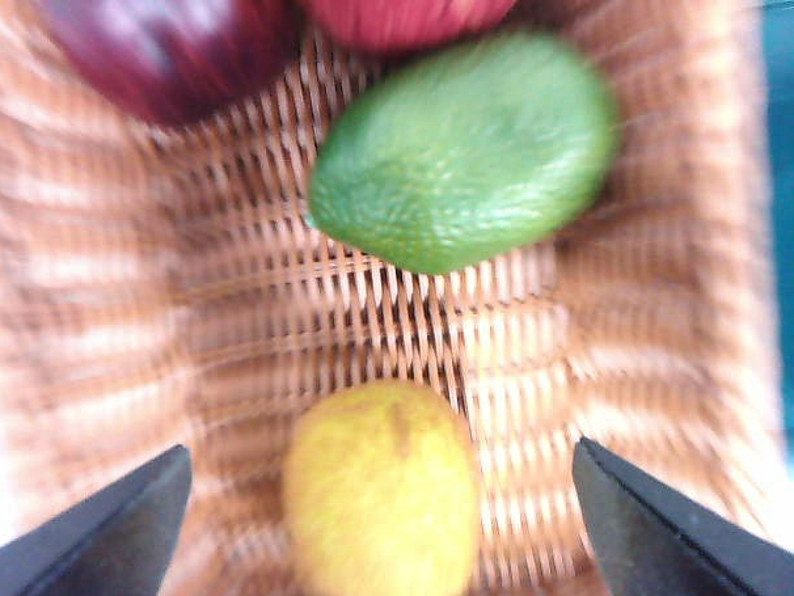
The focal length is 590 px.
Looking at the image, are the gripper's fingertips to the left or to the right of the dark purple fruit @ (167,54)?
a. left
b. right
b.
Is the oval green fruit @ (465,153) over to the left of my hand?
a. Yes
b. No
b.
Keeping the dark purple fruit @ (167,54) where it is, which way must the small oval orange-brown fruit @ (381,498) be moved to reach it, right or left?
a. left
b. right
a.
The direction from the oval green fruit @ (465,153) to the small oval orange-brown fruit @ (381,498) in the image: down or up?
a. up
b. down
b.
